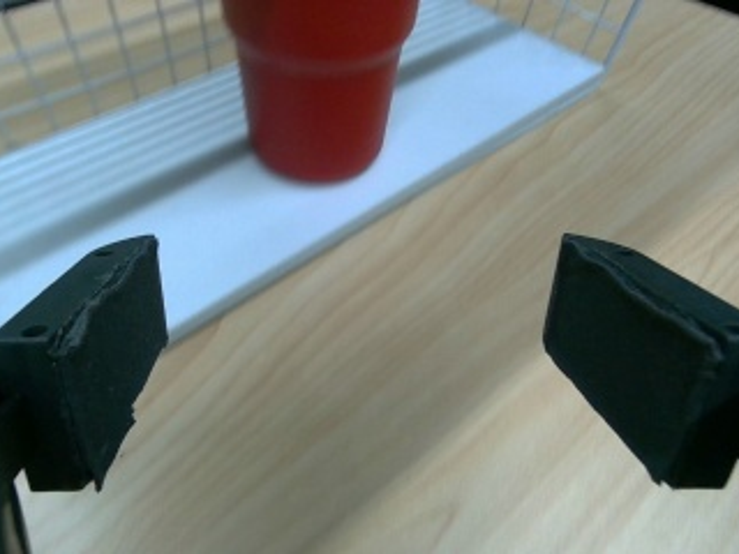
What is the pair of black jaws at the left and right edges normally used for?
Gripping and holding objects
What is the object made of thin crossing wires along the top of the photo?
It is a wire mesh, like the side of a rack or basket.
Estimate depth: point (294, 151). No need to be exact.
24cm
Between the red cup seen at (324, 79) and point (393, 377), how far is it? No need to be exact.
13cm
depth from camera for the red cup seen at (324, 79)
No need to be exact.
21cm
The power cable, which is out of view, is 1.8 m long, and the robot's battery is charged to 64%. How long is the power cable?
The power cable is 1.8 m long.
How far away from the viewer does point (393, 377) sit? No need to be exact.
21cm
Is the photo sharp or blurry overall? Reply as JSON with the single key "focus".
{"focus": "blurry"}
